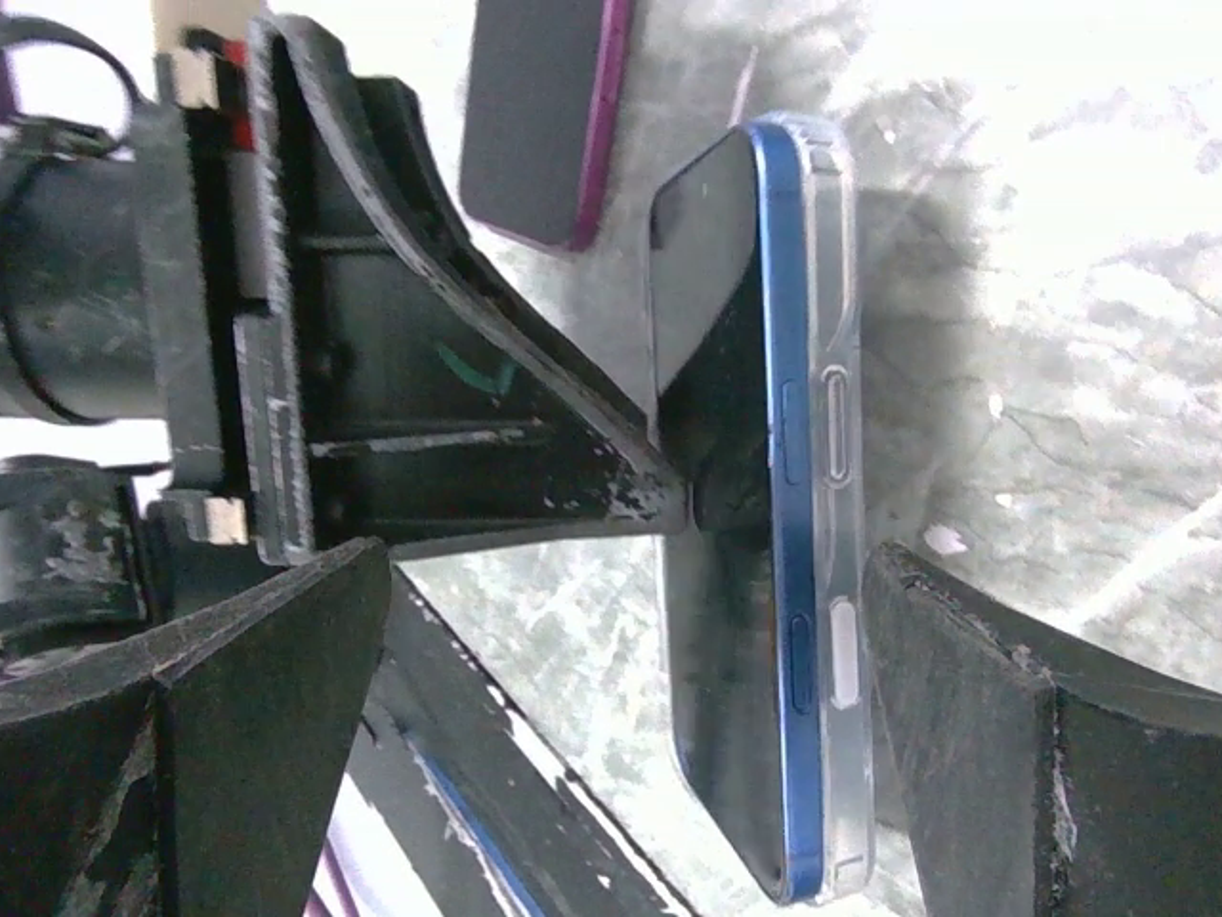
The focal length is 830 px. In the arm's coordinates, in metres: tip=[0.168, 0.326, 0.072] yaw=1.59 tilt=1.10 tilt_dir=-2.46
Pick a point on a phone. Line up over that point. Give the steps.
Phone: pixel (751, 218)
Going straight down, the gripper lands at: (830, 523)
Error right in the picture ~ 0.015 m (measured in the arm's xy plane; from this camera angle, the point appears left of the landing spot)
Error up in the picture ~ 0.060 m
Picture right, in the arm's axes = (cos(yaw), sin(yaw)) = (cos(1.59), sin(1.59)) = (-0.019, 1.000)
Picture up, in the arm's axes = (-sin(yaw), cos(yaw)) = (-1.000, -0.019)
Move = error right * picture right + error up * picture up = 0.015 * (-0.019, 1.000) + 0.060 * (-1.000, -0.019) = (-0.060, 0.014) m
Goal = tip + move = (0.168, 0.326) + (-0.060, 0.014) = (0.108, 0.340) m
Distance to move = sqrt((-0.060)**2 + 0.014**2) = 0.062 m
Lined up to begin with (within 0.02 m)? 0.062 >= 0.02, so no
